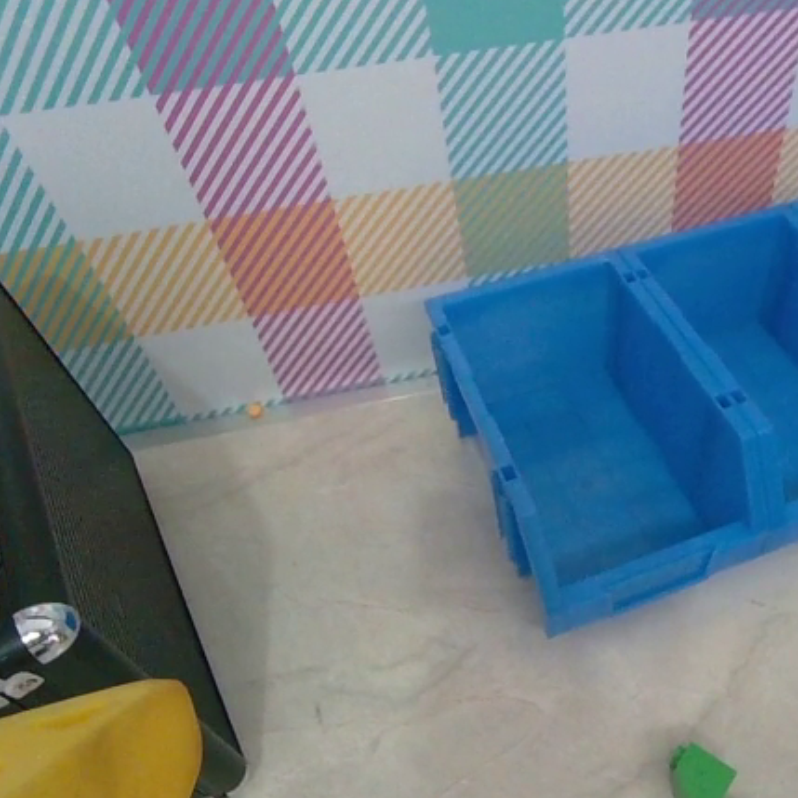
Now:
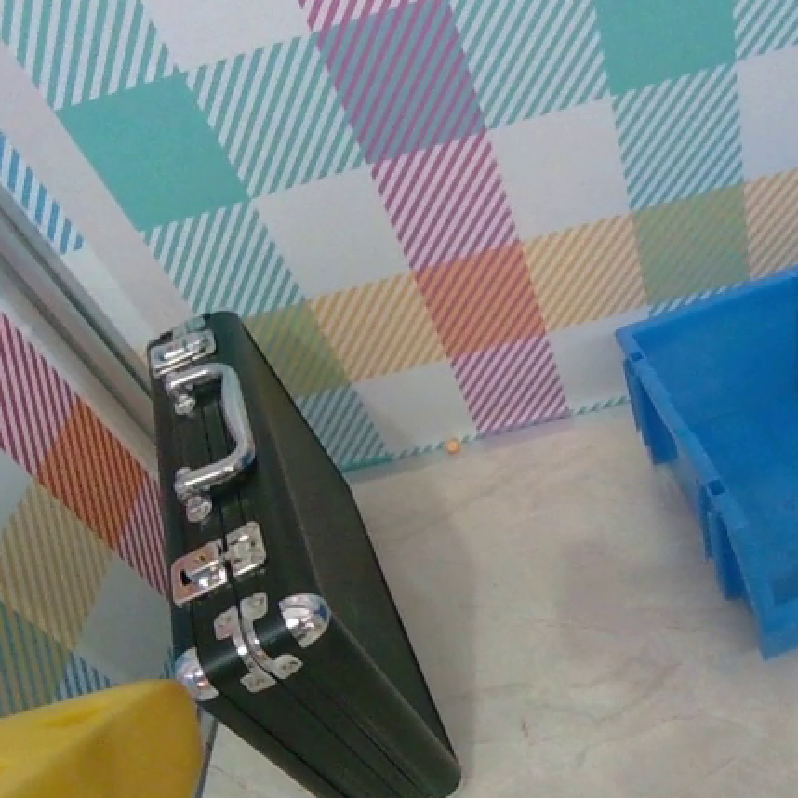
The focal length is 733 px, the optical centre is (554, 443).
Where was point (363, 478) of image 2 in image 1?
[149, 443]
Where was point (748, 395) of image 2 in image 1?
[562, 375]
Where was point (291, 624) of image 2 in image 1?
[28, 638]
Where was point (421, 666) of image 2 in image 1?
[207, 652]
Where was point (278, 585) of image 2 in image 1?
[14, 591]
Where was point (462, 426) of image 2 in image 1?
[265, 390]
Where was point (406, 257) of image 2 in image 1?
[200, 204]
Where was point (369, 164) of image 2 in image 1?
[153, 94]
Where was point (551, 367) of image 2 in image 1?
[364, 333]
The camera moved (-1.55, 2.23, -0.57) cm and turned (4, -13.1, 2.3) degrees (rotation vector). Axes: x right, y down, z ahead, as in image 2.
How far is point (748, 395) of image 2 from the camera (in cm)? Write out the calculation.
In image 1: (562, 375)
Lens distortion: small
With the camera's turn undone = (562, 375) rotated by (-4, 13.1, -2.3) degrees = (731, 422)
Shift in y = 422 - 395 = 27 px
Pixels from centre = 422 - 443 = -21 px
Depth = (focal length × move down - pixels from centre × move ahead) / shift = (733 × 2.23 - (-21) × (-0.57)) / 27 = (1634.59 - 11.97) / 27 = 1622.62 / 27 = 60.1 cm
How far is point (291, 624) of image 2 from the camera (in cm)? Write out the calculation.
In image 1: (28, 638)
Lens distortion: too large to triangulate
Estimated depth ≈ 29.1 cm
